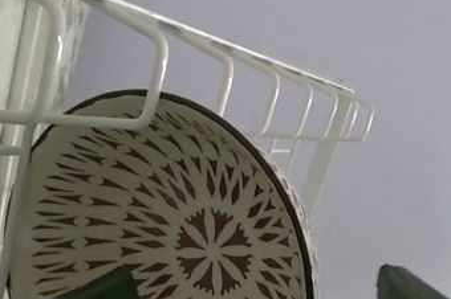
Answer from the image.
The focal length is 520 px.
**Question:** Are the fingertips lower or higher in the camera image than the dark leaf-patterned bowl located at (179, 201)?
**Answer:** lower

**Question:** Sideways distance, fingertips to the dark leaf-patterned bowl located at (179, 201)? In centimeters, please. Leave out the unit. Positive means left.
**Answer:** 2.6

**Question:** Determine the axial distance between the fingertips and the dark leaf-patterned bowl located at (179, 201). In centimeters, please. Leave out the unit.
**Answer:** 3.3

